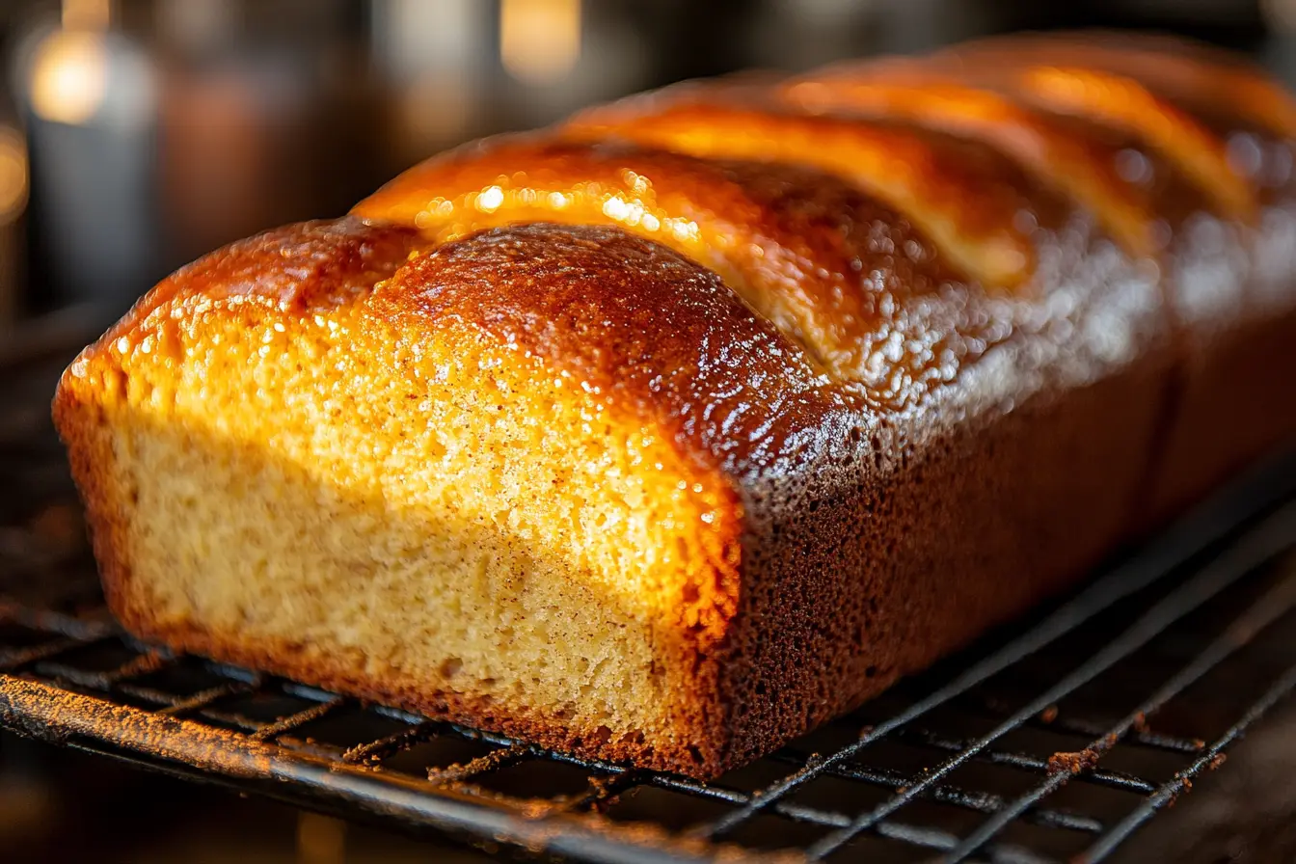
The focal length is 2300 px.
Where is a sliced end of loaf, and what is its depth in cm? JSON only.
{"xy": [407, 526], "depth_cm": 32.7}
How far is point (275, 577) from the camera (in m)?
0.343
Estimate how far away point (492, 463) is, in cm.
31.8
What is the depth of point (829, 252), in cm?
35.0
